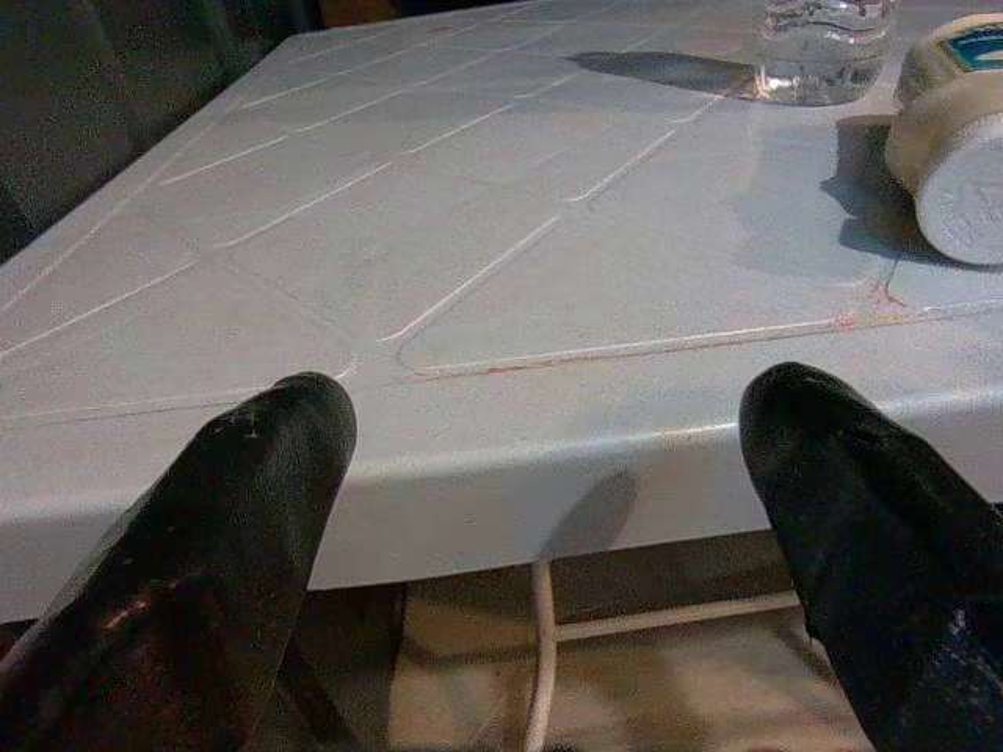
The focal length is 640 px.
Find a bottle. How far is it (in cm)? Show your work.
Location: (823, 47)
Edge pixels: (760, 52), (886, 52)
Apparent size = 886 − 760 = 126 px
Actual size ≈ 5.9 cm
Distance = focal length × actual size ÷ apparent size = 640 × 5.9 ÷ 126 = 30.0 cm
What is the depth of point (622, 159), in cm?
29.1
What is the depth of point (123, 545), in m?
0.06
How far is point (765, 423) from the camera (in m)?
0.09
